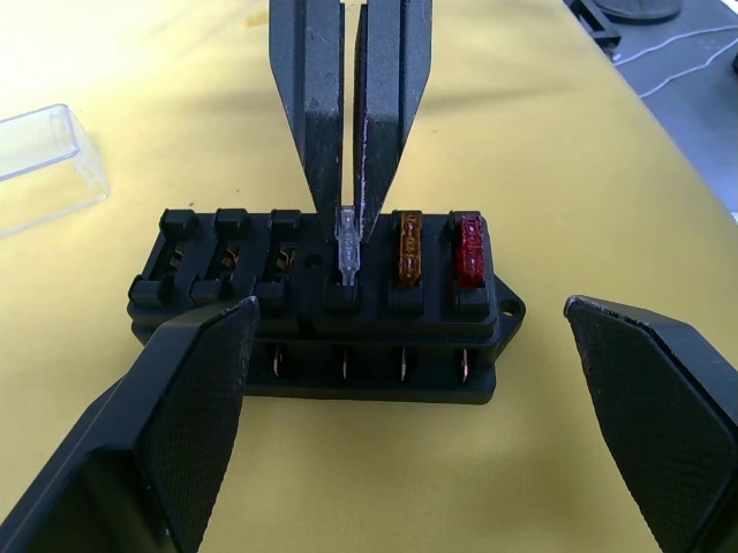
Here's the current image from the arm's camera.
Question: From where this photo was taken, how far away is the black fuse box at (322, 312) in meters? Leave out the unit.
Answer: 0.105

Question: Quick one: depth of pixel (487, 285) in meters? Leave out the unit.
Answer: 0.105

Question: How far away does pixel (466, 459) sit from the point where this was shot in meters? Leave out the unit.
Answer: 0.108

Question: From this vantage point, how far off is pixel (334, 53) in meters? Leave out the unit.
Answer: 0.091

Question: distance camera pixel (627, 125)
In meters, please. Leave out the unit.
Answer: 0.185

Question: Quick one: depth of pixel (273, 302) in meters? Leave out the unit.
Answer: 0.105

